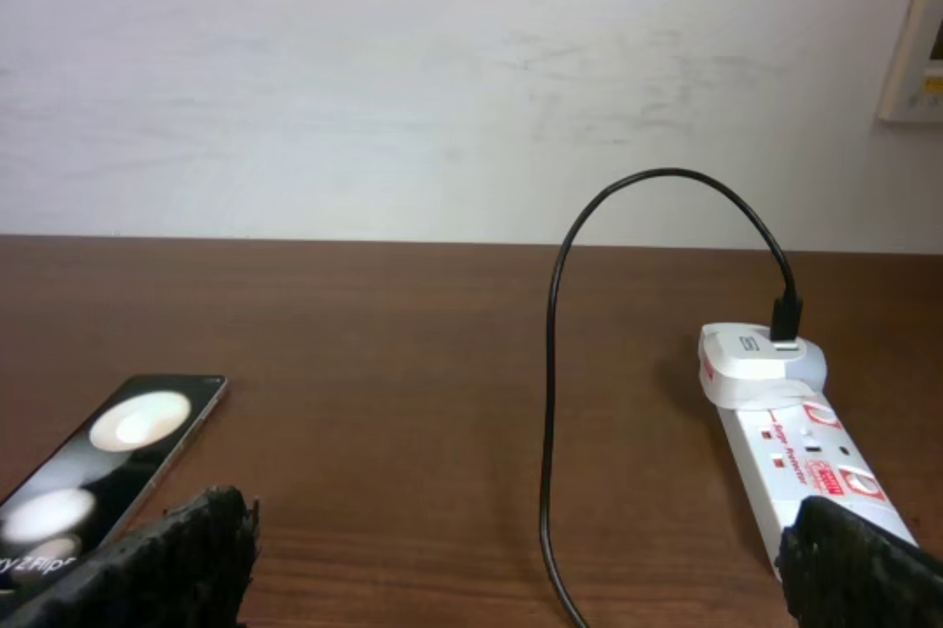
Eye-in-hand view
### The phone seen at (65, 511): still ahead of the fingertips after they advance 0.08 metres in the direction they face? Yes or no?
yes

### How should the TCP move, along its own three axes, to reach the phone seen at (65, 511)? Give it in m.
It's 0.245 metres left, 0.150 metres down and 0.154 metres forward in the gripper's frame.

